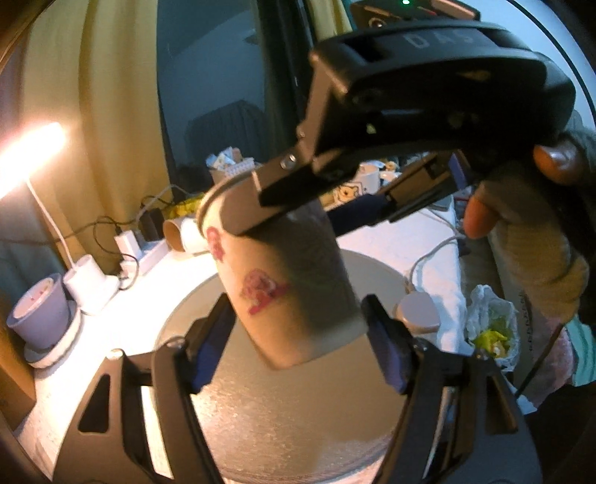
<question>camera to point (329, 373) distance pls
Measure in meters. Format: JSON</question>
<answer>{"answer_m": 0.168}</answer>
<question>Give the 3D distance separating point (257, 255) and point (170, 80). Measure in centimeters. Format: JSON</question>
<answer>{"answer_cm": 79.2}</answer>
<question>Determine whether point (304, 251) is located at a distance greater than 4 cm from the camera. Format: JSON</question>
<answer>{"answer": true}</answer>
